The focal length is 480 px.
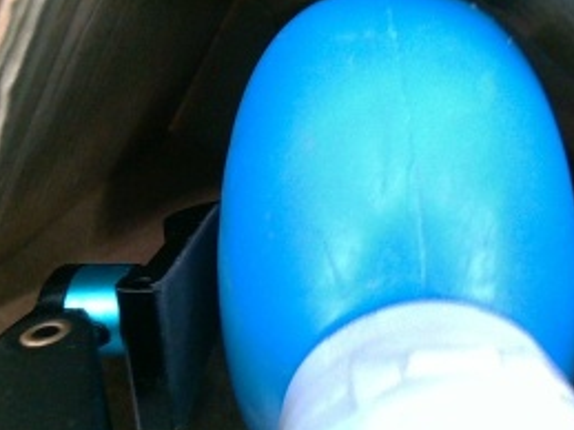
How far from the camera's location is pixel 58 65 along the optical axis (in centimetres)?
6.9

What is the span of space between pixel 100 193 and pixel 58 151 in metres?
0.052

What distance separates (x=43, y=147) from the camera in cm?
8.1

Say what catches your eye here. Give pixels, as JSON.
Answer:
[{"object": "blue bulb", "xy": [397, 202]}]

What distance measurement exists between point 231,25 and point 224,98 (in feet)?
0.099

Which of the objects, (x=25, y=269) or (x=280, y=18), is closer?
(x=25, y=269)

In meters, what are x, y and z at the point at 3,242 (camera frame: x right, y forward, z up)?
(-0.047, 0.083, -0.005)

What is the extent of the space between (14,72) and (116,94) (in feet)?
0.180

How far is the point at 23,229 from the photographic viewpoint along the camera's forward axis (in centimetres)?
8.7

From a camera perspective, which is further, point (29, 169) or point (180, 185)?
point (180, 185)

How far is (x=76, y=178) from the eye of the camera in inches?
4.55

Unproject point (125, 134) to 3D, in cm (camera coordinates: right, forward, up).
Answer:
(-4.6, 14.3, 2.3)

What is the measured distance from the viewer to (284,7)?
0.659 ft

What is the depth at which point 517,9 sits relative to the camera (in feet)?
0.217

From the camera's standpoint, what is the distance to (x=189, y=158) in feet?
0.675

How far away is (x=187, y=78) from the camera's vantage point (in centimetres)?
19.9

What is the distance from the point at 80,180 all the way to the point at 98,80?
3.6cm

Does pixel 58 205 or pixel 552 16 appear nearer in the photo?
pixel 552 16
